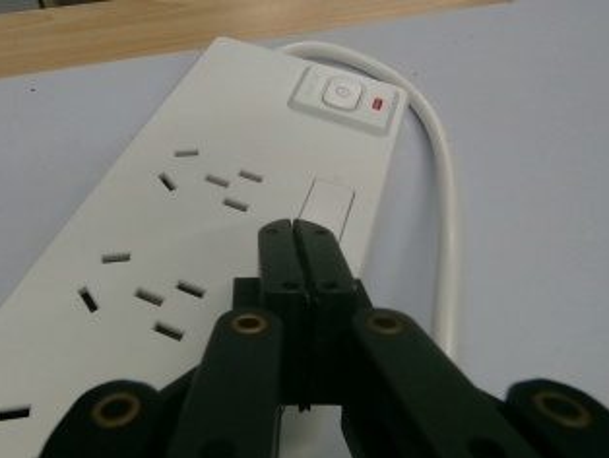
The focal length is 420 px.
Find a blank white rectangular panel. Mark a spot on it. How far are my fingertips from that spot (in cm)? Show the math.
Where the fingertips would meet: pixel (284, 261), depth ≈ 11.4 cm
Blank white rectangular panel: pixel (326, 206), depth ≈ 13.1 cm
Forward = object depth - fingertip depth = 13.1 - 11.4 = 1.7 cm
Right of the fingertips ≈ 1.5 cm
Down from the fingertips ≈ -1.6 cm
Total distance = √(forward² + right² + down²) = √(1.7² + 1.5² + (-1.6)²) = 2.8 cm
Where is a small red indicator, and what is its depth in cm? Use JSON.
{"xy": [377, 103], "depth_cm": 15.9}
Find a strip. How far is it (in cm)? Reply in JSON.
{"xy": [158, 253], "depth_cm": 12.0}
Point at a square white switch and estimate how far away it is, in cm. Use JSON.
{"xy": [334, 94], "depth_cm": 16.0}
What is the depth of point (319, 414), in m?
0.089
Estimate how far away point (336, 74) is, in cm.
16.9
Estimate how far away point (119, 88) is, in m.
0.196
